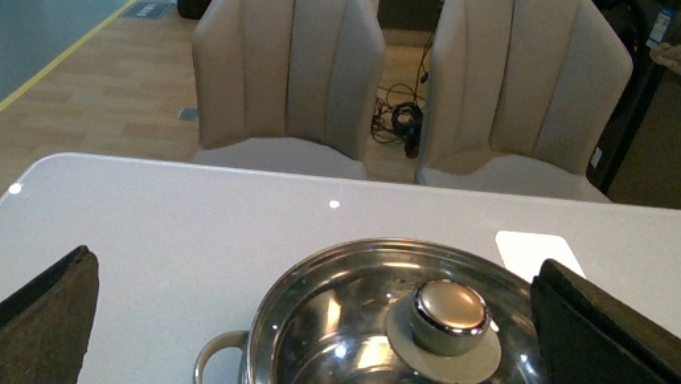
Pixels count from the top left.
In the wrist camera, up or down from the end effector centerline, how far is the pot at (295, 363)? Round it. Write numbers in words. Twenty-seven centimetres down
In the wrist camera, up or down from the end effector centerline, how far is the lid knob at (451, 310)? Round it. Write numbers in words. Sixteen centimetres down
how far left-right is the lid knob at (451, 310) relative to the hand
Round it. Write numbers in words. Ten centimetres right
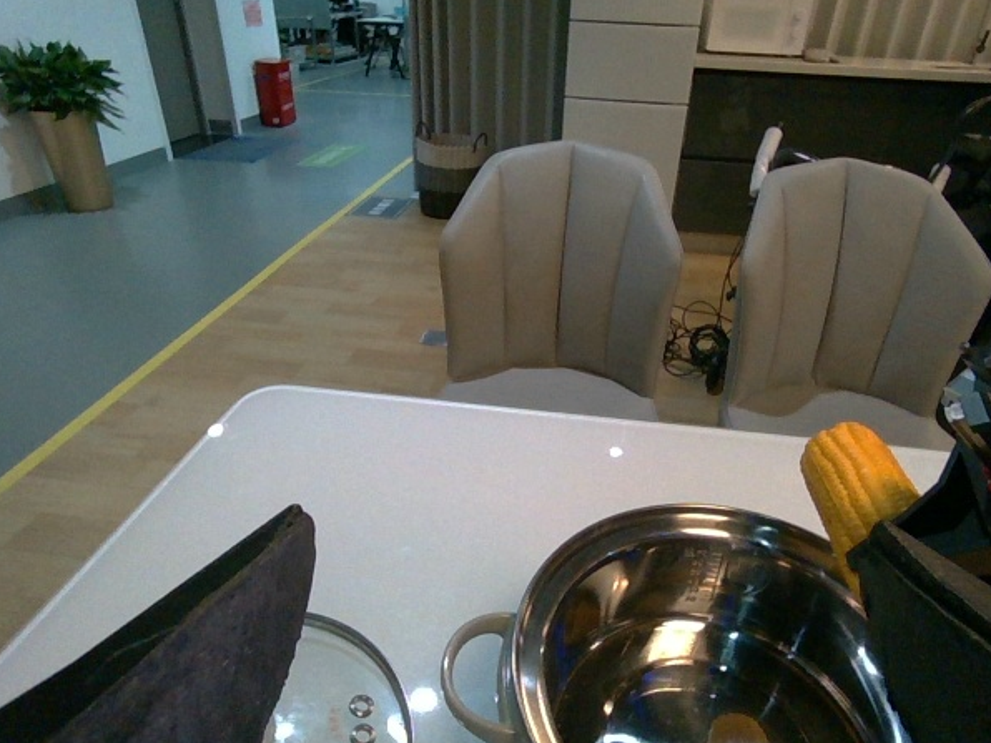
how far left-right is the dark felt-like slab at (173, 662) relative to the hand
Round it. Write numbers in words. Four centimetres left
